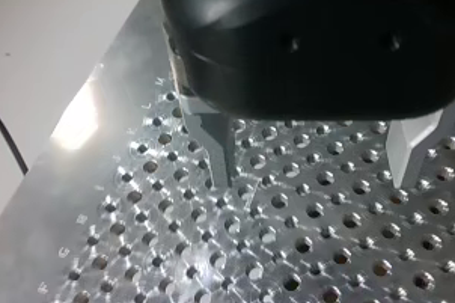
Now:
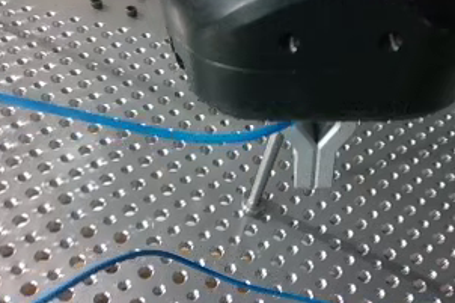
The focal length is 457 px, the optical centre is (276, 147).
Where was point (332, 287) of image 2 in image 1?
out of view
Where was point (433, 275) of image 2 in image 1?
out of view
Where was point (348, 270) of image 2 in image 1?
out of view
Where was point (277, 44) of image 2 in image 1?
on the gripper
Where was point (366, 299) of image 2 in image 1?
out of view
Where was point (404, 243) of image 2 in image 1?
out of view
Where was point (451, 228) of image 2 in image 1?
out of view
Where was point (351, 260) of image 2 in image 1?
out of view
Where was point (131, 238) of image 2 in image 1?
out of view
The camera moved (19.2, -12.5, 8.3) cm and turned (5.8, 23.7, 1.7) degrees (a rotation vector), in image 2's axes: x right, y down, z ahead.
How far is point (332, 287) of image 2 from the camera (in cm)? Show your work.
Match in image 1: out of view, so can't triangulate
Depth by eye ≈ 29.9 cm
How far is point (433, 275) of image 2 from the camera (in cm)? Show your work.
Match in image 1: out of view, so can't triangulate
Depth by eye ≈ 32.3 cm
